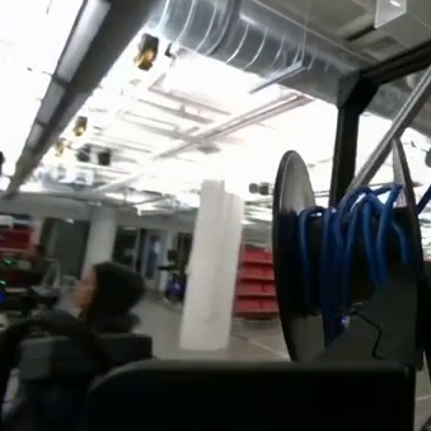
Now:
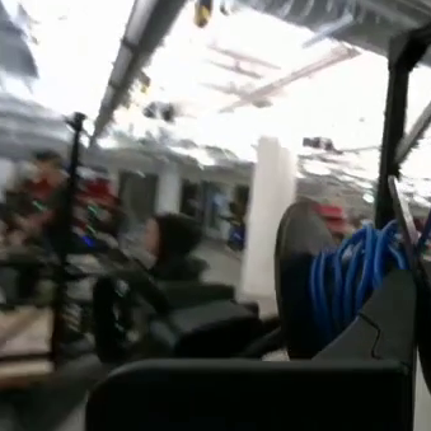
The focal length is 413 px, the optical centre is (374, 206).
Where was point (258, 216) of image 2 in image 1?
[200, 263]
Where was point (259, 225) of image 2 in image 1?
[202, 273]
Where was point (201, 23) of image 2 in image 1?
[144, 64]
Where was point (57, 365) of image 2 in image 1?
out of view
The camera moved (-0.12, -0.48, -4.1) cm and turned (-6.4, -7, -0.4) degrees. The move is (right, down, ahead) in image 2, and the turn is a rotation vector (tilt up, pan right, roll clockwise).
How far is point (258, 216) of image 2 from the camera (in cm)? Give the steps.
Same point in image 1: (200, 263)
Lens distortion: small
Without the rotation = (200, 263) rotated by (6.4, 7, 0.4) degrees = (258, 214)
Parallax in y = 214 - 216 = -2 px, too small to triangulate
Depth: about 481.3 cm
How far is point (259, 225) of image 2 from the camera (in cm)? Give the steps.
Same point in image 1: (202, 273)
Lens distortion: small
Without the rotation = (202, 273) rotated by (6.4, 7, 0.4) degrees = (260, 224)
Parallax in x = 260 - 259 = 1 px, too small to triangulate
Depth: about 481.6 cm
